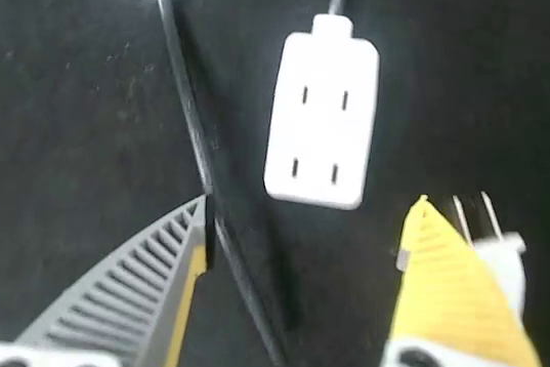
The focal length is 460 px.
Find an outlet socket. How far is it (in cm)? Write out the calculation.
Pixel: (320, 125)
Endpoints: (309, 203), (337, 15)
Apparent size = sqrt((337 - 309)^2 + (203 - 15)^2) = 190 px
Real size: about 5.5 cm
Depth = focal length * real size / apparent size = 460 * 5.5 / 190 = 13.3 cm
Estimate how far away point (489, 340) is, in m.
0.073
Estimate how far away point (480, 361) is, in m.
0.067
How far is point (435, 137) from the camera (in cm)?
14.8
